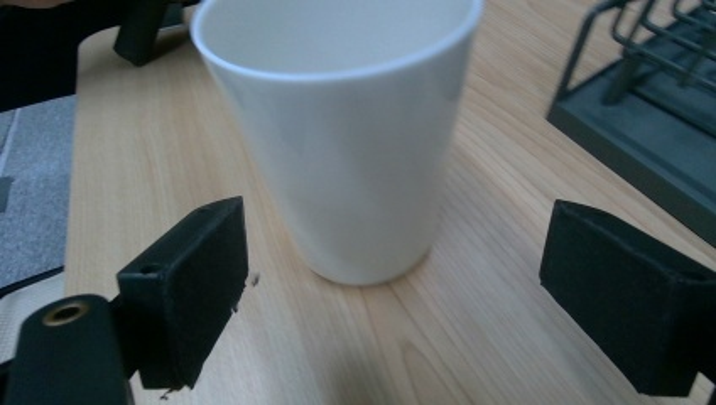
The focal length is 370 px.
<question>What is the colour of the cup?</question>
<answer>White</answer>
<question>Which is nearer to the camera, would you say: the cup @ column 347, row 144 or the point @ column 650, row 152?</question>
<answer>The cup.</answer>
<question>From the camera, how far is the surface at column 620, row 135?</question>
<answer>Approx. 6.9 in.</answer>
<question>What's the depth of the surface at column 183, row 171 in this frame?</question>
<answer>Approx. 8.2 in.</answer>
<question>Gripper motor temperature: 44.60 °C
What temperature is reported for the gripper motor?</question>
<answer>The reported gripper motor temperature is 44.60 °C.</answer>
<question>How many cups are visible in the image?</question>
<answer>There is one cup visible.</answer>
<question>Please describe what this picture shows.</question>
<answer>A plain cup stands on a wood-grain tabletop between two dark gripper fingers, with part of a dark wire rack visible at the upper right.</answer>
<question>delta depth the surface at column 43, row 73 vs the surface at column 357, row 287?</question>
<answer>Approx. 41.1 in.</answer>
